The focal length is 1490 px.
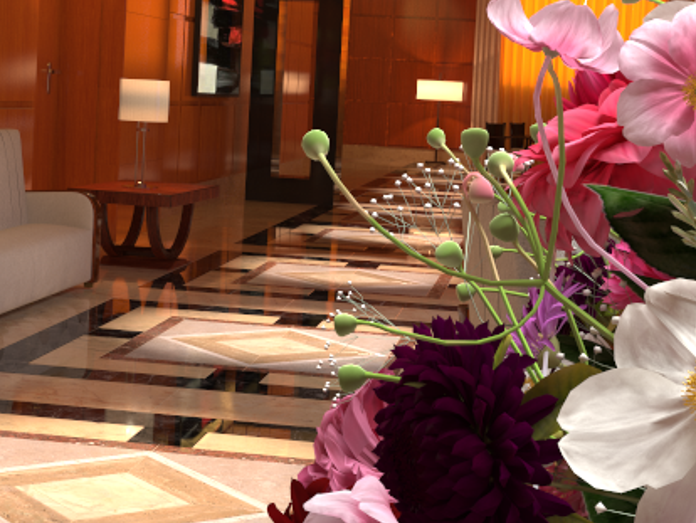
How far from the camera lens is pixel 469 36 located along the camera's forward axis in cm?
2727

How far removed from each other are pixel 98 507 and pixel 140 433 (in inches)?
37.5

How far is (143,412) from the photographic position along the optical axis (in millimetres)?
5738

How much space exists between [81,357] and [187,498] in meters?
2.30

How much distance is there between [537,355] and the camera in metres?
0.54

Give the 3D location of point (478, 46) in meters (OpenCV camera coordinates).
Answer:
(2.38, -3.94, 27.13)

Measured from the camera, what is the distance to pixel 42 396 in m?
5.92

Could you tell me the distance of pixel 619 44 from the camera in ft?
1.49

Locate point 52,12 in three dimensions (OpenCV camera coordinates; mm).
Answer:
(-2259, -1902, 11227)

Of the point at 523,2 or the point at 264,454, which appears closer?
the point at 264,454

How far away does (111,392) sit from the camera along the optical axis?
6.07 metres

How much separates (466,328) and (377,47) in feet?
89.7

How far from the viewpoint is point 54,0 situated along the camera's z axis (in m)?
11.2

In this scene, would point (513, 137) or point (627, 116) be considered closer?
point (627, 116)

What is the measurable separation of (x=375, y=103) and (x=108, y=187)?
18.0 m

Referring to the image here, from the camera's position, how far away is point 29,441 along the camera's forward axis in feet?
17.0

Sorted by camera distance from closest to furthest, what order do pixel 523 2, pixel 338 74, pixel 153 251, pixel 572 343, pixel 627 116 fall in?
pixel 627 116 → pixel 572 343 → pixel 153 251 → pixel 338 74 → pixel 523 2

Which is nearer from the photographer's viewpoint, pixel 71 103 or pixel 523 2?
pixel 71 103

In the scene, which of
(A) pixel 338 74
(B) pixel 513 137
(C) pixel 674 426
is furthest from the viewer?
(B) pixel 513 137

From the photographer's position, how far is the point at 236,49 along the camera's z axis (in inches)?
625

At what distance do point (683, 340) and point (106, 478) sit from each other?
4537 millimetres

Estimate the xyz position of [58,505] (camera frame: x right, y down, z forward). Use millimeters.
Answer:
(-863, 721, 4458)

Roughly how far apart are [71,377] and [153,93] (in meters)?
3.93
